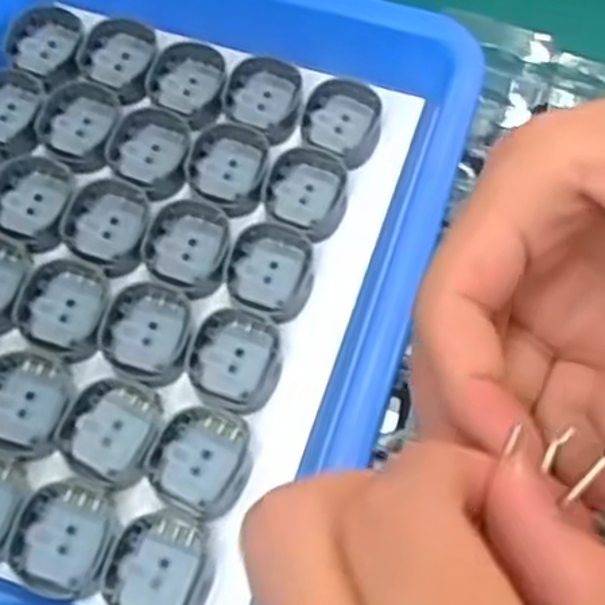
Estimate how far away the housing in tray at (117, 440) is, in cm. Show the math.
Edge pixels: (136, 384), (93, 477)
Actual span ≈ 2.8 cm
Apparent span = √((136 - 93)² + (477 - 384)²) = 102 px
Focal length ≈ 880 px
Depth = focal length · actual span / apparent span = 880 · 2.8 / 102 = 24.2 cm
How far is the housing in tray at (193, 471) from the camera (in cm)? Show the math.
Edge pixels: (226, 412), (179, 507)
Actual span ≈ 2.9 cm
Apparent span = √((226 - 179)² + (507 - 412)²) = 106 px
Depth = focal length · actual span / apparent span = 880 · 2.9 / 106 = 24.1 cm
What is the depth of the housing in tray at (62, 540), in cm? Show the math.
Edge pixels: (82, 483), (41, 595)
Actual span ≈ 3.1 cm
Apparent span = √((82 - 41)² + (595 - 483)²) = 119 px
Depth = focal length · actual span / apparent span = 880 · 3.1 / 119 = 22.9 cm
